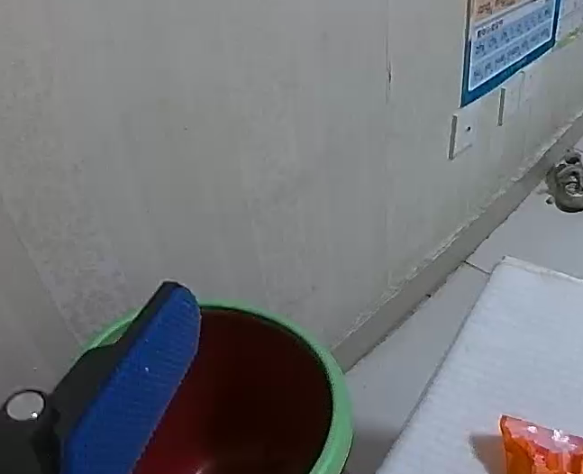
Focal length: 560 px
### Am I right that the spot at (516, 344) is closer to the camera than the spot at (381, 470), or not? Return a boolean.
False

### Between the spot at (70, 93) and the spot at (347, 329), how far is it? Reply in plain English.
The estimated distance from the spot at (70, 93) to the spot at (347, 329) is 65.6 cm.

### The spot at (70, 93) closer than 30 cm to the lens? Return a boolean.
False

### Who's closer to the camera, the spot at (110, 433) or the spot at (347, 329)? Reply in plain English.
Between the spot at (110, 433) and the spot at (347, 329), the lens is nearest to the spot at (110, 433).

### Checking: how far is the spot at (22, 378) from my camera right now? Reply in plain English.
The camera sees the spot at (22, 378) at a depth of 53.6 cm.

